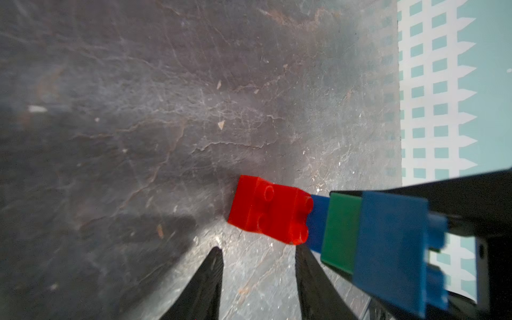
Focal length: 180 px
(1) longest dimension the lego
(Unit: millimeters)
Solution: ~50 millimetres
